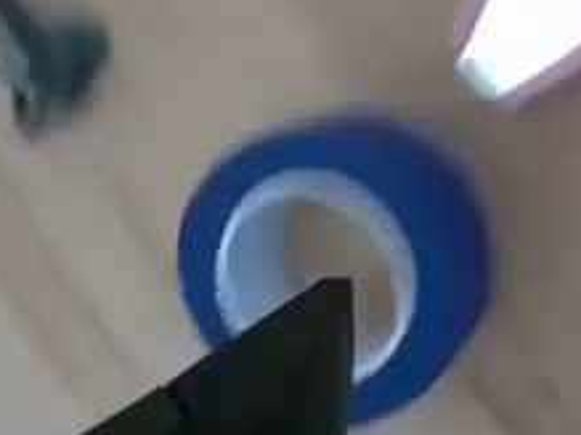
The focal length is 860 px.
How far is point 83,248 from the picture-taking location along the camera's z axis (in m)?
0.231

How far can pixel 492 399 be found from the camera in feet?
0.607

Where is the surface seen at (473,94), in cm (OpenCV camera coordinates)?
(3.7, -2.5, 17.0)

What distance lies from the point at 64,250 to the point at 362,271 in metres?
0.084

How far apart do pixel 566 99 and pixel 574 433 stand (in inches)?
2.81

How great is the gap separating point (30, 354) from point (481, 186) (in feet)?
0.454

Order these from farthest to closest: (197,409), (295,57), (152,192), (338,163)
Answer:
1. (152,192)
2. (295,57)
3. (338,163)
4. (197,409)

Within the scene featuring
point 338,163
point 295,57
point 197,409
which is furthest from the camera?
point 295,57

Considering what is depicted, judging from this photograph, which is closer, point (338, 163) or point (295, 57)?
point (338, 163)

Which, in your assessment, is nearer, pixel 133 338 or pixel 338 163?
pixel 338 163

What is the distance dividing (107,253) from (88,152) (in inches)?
1.01

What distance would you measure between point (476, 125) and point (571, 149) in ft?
0.066

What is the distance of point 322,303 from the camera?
9.8 centimetres

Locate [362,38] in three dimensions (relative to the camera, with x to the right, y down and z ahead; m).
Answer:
(0.015, -0.037, 0.179)

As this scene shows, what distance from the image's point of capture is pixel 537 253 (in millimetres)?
171

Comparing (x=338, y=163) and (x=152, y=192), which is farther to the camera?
(x=152, y=192)

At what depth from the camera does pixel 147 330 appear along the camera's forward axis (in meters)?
0.227

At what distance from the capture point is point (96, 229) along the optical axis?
0.227 m

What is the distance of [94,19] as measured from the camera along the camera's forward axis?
0.212m

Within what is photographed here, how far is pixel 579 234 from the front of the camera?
0.166m

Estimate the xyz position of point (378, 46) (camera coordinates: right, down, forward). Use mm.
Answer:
(19, -36, 178)

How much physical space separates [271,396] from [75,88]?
0.511ft

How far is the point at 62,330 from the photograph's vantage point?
0.242 meters
